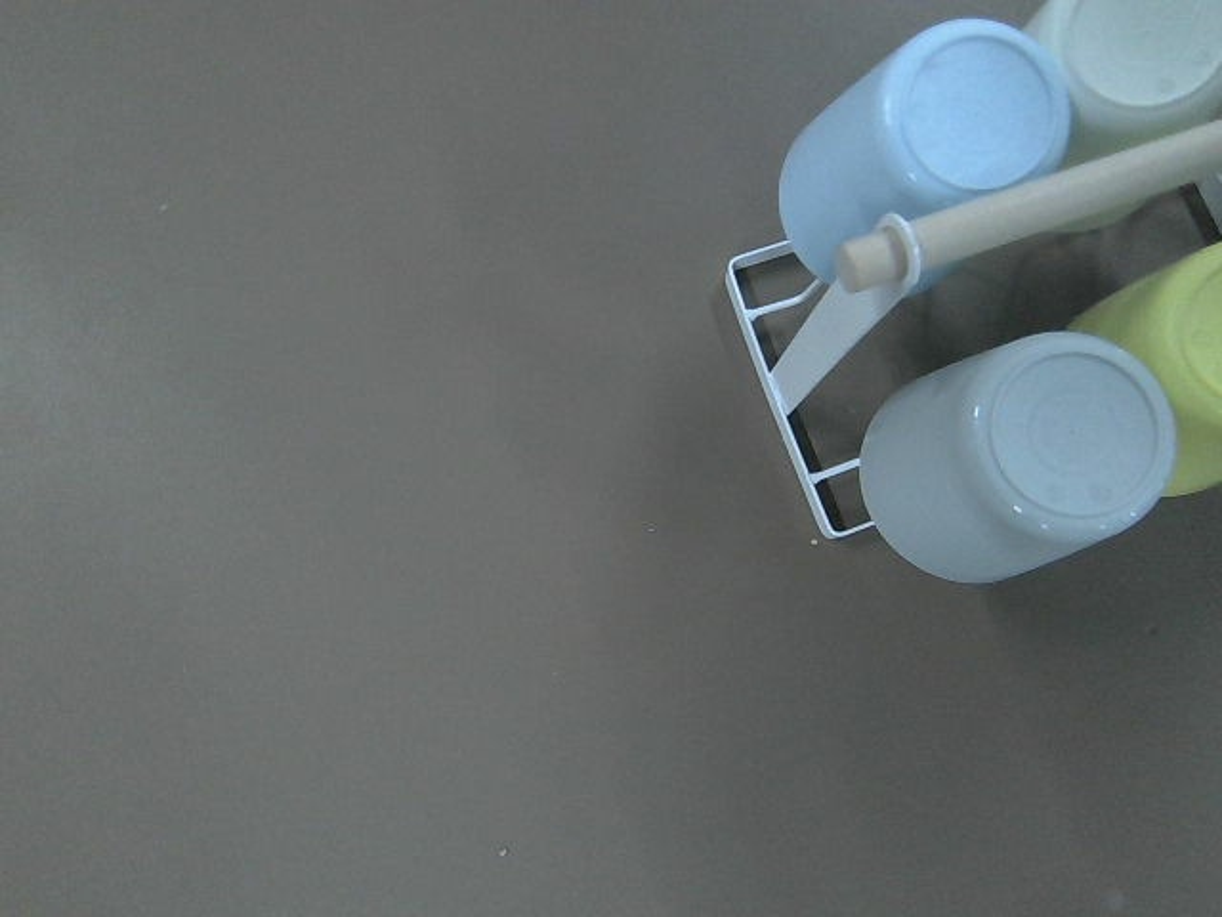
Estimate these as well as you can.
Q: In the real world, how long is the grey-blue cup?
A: about 9.2 centimeters
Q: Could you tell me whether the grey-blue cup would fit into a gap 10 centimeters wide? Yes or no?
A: yes
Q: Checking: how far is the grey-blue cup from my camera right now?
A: about 23.6 centimeters
